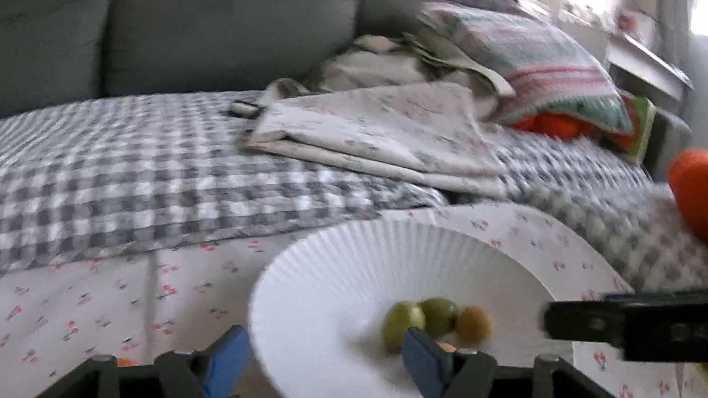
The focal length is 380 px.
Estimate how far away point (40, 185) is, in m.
0.310
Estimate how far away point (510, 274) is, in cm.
27.8
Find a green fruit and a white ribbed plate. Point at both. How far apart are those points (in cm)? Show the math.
Green fruit: at (405, 314), depth ≈ 24.8 cm
White ribbed plate: at (323, 298), depth ≈ 26.8 cm
Gap across the image ≈ 5.6 cm
Depth gap = 26.8 - 24.8 = 2.0 cm
Straight-line distance = √(gap across the image² + depth gap²) = √(5.6² + 2.0²) = 5.9 cm
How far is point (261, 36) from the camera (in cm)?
72.1
